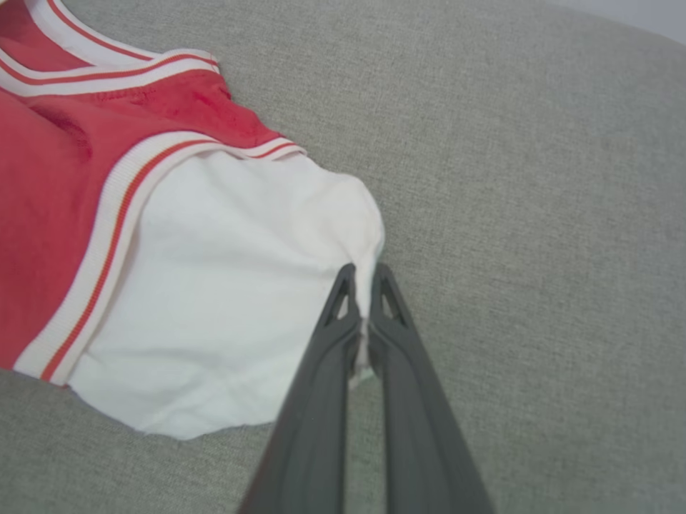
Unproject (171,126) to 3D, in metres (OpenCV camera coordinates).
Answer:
(-0.073, -0.056, 0.150)

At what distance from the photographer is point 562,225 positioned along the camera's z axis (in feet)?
0.595

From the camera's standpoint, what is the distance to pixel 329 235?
120mm

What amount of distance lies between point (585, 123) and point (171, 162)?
0.764 ft

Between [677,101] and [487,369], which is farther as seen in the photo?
[677,101]

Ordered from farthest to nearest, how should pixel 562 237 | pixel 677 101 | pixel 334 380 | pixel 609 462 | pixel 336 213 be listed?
1. pixel 677 101
2. pixel 562 237
3. pixel 609 462
4. pixel 336 213
5. pixel 334 380

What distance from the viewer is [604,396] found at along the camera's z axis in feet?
0.510

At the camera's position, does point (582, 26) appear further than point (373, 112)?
Yes

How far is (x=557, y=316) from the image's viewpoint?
0.546 feet

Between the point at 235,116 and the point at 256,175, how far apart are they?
6.5 cm

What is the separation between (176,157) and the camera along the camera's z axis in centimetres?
13.4

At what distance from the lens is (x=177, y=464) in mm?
147

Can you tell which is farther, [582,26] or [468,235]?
[582,26]

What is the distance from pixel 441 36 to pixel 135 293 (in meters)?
0.235

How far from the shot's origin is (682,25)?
0.347 metres

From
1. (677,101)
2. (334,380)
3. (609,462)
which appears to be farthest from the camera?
(677,101)

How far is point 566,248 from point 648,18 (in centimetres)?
38.6

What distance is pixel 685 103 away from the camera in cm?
22.1

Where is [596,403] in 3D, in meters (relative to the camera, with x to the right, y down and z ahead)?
(0.119, 0.069, 0.154)

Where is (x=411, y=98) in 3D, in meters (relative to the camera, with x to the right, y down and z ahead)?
(0.041, -0.094, 0.204)

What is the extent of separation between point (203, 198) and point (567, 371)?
17.7 cm

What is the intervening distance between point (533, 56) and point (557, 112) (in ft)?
0.162

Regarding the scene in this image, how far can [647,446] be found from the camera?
0.150m
